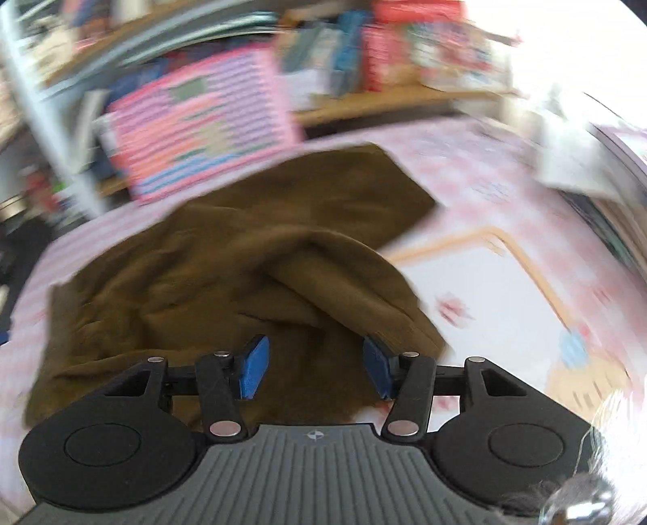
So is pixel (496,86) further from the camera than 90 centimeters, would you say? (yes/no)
no
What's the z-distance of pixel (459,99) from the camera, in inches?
approx. 19.1 inches
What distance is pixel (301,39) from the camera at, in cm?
approx. 43.6 centimeters
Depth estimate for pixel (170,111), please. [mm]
approx. 435 millimeters
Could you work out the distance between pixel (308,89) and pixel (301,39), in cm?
approx. 10.4 centimeters
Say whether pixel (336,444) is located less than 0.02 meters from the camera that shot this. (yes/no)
no
